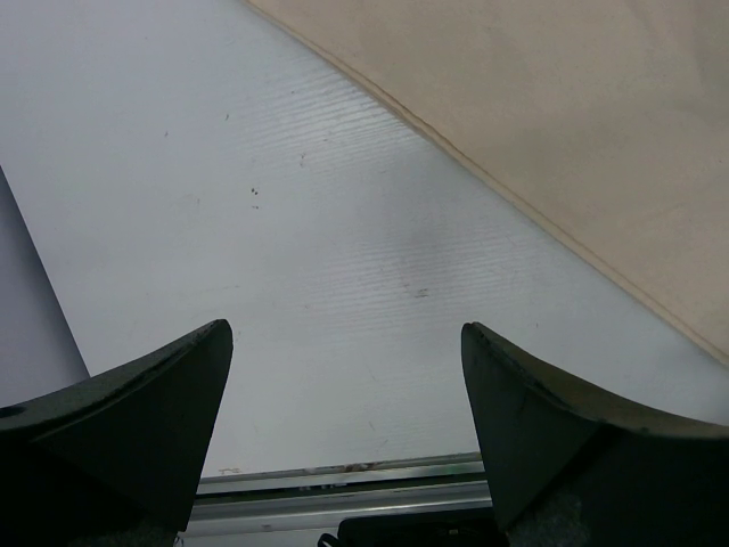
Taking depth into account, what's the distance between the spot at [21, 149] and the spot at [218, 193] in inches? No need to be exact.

6

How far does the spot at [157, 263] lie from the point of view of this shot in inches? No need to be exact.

13

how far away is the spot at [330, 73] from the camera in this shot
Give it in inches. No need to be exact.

11

